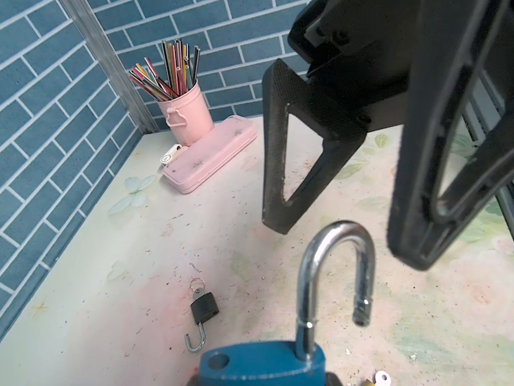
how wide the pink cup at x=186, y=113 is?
About 3.4 in
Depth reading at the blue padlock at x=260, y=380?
About 3.1 in
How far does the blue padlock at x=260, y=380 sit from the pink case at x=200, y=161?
About 20.2 in
